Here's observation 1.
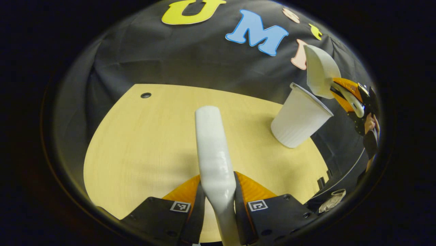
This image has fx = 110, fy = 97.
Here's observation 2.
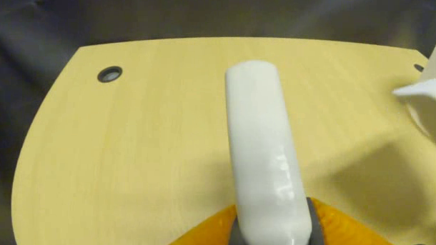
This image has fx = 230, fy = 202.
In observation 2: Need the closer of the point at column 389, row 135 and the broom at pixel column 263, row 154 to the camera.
broom at pixel column 263, row 154

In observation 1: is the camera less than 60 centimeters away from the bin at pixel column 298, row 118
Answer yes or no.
yes

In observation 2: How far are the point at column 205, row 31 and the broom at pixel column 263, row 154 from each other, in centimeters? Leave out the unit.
53.7

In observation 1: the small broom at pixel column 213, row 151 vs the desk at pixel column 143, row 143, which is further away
desk

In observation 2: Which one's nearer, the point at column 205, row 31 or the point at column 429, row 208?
point at column 429, row 208

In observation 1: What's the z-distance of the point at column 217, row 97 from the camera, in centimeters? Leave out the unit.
61.7

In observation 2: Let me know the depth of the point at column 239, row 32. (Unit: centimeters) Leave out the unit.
57.8

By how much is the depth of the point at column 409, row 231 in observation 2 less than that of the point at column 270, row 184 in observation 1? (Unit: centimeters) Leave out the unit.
7.3

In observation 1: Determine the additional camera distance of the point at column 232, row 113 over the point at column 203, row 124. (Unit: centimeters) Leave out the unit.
38.4

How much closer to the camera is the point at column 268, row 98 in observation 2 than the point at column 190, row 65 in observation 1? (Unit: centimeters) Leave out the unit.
41.5

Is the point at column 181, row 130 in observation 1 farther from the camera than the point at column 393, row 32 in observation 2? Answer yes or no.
no

